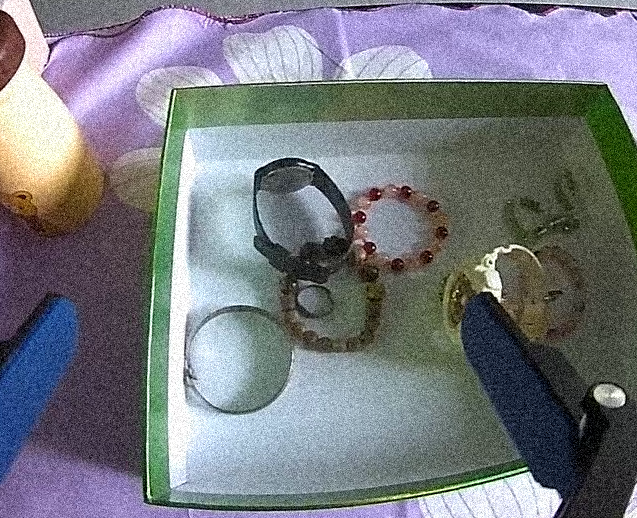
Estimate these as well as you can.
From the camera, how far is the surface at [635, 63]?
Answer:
roughly 36.8 centimetres
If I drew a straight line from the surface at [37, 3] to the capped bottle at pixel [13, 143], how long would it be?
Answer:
roughly 114.6 centimetres
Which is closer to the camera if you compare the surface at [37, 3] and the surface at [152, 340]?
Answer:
the surface at [152, 340]
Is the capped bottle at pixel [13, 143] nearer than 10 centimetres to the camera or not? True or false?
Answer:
false
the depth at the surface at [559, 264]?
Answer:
roughly 28.3 centimetres
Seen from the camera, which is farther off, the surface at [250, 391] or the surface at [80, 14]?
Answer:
the surface at [80, 14]
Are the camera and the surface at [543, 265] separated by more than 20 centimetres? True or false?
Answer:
true
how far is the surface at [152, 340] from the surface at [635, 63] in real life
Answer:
roughly 48.1 centimetres
